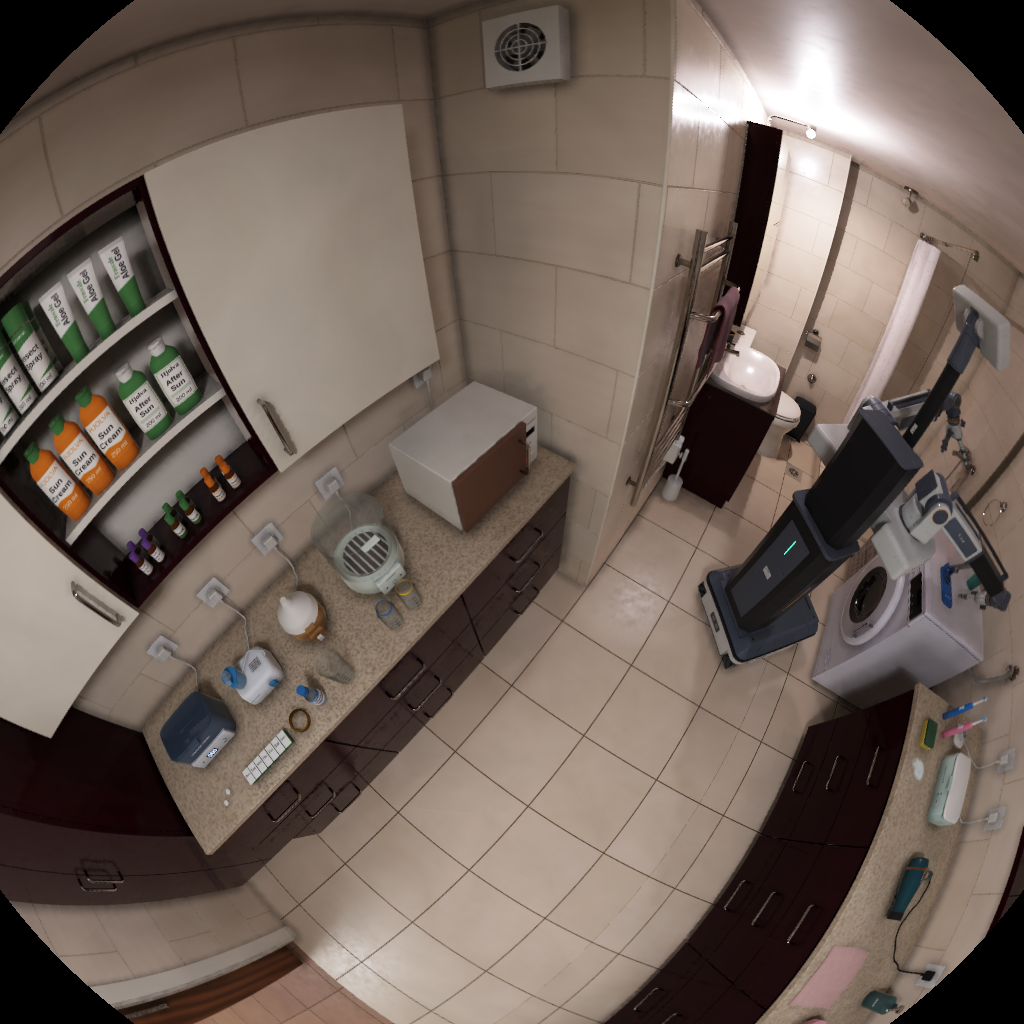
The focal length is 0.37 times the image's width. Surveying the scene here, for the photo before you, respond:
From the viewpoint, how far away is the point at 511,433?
3.487 feet

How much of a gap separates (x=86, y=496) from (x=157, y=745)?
905 millimetres

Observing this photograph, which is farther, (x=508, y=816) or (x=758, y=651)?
(x=758, y=651)

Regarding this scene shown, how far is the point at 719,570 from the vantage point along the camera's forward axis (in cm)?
166.7

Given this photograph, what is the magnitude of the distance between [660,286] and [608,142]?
0.367 meters

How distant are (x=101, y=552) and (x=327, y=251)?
76.8 cm

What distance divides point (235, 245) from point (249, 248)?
0.089 ft

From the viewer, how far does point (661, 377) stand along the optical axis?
3.755ft

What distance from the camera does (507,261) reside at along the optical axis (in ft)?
2.963

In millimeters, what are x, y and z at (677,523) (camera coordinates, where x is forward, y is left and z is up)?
(2111, -972, -68)

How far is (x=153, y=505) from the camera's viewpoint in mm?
614

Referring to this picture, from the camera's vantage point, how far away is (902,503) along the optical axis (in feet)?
2.614

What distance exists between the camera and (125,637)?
0.624 metres

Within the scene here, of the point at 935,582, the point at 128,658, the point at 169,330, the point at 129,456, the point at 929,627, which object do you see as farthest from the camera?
the point at 935,582

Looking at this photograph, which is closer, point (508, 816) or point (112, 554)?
point (112, 554)

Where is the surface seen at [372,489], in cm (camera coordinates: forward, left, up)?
(126.6, 48.3, 7.8)

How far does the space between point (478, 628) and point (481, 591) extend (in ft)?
0.769

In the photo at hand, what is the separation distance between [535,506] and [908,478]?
45.02 inches

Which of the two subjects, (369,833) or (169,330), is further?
(369,833)

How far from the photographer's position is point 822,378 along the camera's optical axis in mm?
2174

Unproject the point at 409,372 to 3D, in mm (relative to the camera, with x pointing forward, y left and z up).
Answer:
(880, 252, 344)

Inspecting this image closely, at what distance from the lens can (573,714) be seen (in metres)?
1.522

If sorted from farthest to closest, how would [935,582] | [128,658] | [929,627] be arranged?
1. [935,582]
2. [929,627]
3. [128,658]
